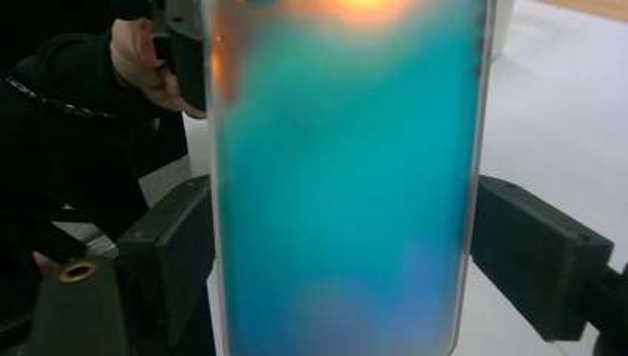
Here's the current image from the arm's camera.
Which is closer: pixel (339, 67), pixel (529, 146)?
A. pixel (339, 67)
B. pixel (529, 146)
=> A.
I need to know: is pixel (256, 341) over 1.4 inches from the camera?
A. No
B. Yes
=> B.
Need the closer of pixel (619, 149) and pixel (336, 333) to the camera.
A. pixel (336, 333)
B. pixel (619, 149)
=> A.
